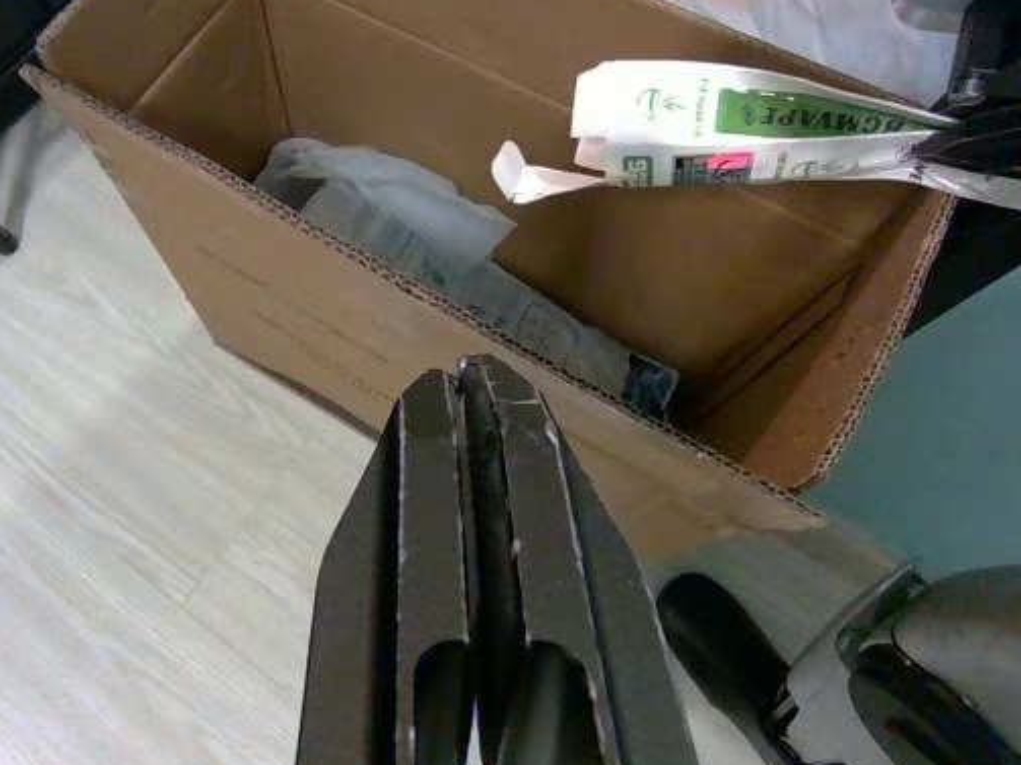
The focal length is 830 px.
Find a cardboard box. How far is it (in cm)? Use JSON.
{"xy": [295, 1], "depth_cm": 54.3}
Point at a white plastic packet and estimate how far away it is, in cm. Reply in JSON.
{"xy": [656, 122], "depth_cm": 40.1}
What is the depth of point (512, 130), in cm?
53.7
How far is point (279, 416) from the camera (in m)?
0.745
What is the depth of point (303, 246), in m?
0.384
